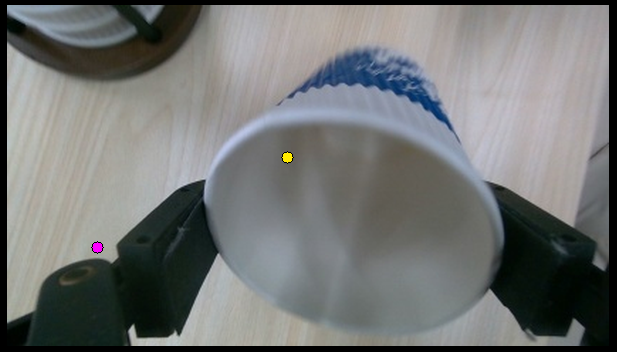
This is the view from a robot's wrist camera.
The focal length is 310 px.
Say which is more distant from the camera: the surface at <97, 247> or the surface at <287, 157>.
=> surface at <97, 247>
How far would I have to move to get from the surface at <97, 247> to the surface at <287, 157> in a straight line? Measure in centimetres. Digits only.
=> 12.6
